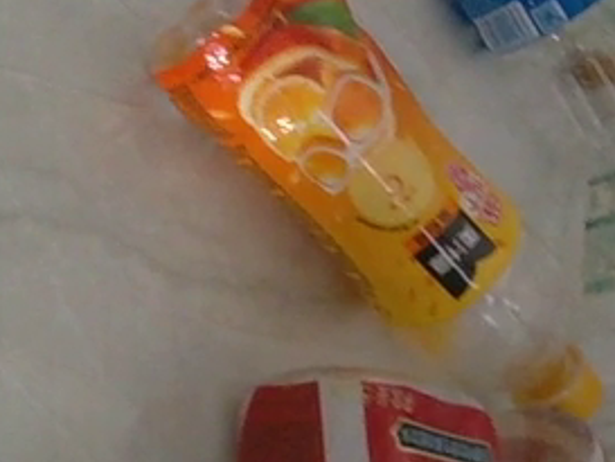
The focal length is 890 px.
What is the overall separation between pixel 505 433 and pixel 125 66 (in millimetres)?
185

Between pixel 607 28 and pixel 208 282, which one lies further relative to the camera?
pixel 607 28

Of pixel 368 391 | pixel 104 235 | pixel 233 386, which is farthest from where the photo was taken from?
pixel 233 386

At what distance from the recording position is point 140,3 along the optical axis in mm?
297

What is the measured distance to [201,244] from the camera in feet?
0.964

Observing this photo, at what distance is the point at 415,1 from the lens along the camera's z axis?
15.75 inches

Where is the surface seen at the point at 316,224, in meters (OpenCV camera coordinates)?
(0.003, -0.003, 0.291)

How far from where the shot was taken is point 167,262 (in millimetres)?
284

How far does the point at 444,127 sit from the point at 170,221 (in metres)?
0.155

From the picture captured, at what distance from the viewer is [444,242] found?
0.947 ft

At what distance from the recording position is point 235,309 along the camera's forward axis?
298 millimetres

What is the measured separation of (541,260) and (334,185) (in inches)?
6.78

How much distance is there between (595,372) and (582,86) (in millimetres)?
149

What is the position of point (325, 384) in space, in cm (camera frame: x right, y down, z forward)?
(0.5, 4.2, 25.2)

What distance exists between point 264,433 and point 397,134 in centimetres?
9.9

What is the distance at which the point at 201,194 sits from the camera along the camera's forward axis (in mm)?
298

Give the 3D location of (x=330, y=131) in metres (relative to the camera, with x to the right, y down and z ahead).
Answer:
(0.007, -0.030, 0.268)

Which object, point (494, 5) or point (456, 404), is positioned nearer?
point (456, 404)

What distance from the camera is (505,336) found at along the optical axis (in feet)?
1.253

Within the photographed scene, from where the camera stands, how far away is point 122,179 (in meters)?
0.279

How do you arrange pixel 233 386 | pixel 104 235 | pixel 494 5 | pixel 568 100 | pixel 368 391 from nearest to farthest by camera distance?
1. pixel 368 391
2. pixel 104 235
3. pixel 233 386
4. pixel 494 5
5. pixel 568 100

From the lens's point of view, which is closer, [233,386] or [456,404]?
[456,404]

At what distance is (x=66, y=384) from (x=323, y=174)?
0.319 feet
